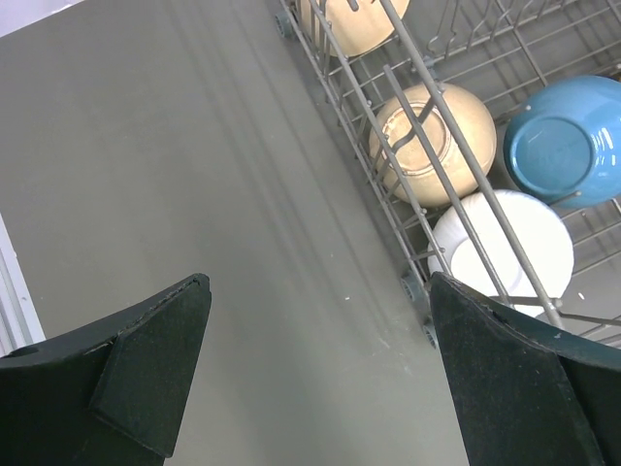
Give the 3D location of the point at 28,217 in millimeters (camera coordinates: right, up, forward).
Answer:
(-330, 18, 430)

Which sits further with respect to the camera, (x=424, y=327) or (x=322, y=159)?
(x=322, y=159)

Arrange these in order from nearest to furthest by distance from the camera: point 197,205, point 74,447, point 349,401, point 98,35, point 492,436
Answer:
point 74,447 → point 492,436 → point 349,401 → point 197,205 → point 98,35

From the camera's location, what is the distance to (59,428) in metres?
0.066

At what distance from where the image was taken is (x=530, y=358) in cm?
7.7

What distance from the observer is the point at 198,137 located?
1.433 ft

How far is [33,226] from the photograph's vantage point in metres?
0.429

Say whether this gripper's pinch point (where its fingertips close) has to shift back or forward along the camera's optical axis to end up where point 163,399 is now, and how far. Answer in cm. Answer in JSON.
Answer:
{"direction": "back", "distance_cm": 4.2}

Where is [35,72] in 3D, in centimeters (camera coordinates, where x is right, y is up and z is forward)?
(-34.1, 19.6, 45.5)

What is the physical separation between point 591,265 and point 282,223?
0.333 m

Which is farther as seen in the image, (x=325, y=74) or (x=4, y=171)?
(x=4, y=171)

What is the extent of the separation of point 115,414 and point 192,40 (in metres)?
0.474

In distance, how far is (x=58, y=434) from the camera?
67 mm

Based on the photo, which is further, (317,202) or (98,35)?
(98,35)

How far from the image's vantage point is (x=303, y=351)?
40.0 cm

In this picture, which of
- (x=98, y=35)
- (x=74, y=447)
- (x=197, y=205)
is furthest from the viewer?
(x=98, y=35)

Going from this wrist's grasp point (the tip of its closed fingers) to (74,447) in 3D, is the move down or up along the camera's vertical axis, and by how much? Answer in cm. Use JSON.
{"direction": "down", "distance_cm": 2.2}

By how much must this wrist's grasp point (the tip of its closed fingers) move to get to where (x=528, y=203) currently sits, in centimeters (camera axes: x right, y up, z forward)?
(17.0, 4.3, 15.2)

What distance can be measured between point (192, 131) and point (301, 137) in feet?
0.415

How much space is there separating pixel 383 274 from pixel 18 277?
41.4cm

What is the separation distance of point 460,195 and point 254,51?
0.297 m

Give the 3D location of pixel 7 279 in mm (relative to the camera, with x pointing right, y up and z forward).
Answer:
(-363, -54, 441)

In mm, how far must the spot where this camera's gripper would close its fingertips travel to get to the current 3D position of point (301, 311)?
265

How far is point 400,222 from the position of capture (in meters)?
0.408

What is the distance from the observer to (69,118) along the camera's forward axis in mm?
445

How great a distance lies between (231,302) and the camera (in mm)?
409

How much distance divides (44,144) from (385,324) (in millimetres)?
445
